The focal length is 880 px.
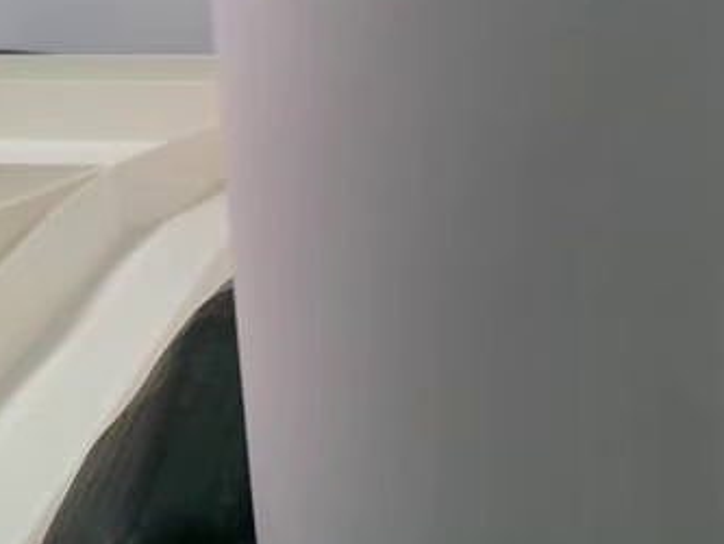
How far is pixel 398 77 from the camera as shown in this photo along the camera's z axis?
0.154 ft

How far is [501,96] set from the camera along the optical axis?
0.046 meters

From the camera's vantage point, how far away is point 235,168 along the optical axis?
0.190 feet

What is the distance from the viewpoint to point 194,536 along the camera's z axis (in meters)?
0.059

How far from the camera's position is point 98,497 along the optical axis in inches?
2.39

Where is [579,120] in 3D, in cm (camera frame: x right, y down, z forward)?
(1.2, -0.8, 4.6)

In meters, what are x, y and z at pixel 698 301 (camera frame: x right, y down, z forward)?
(0.020, 0.002, 0.050)

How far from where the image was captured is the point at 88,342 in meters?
0.301

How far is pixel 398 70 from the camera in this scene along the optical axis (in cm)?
4.7

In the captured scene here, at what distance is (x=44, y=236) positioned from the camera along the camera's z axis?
34.2 cm

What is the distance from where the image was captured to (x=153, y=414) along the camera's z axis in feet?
0.214

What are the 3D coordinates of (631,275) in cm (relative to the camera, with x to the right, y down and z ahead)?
(1.5, 0.0, 4.9)
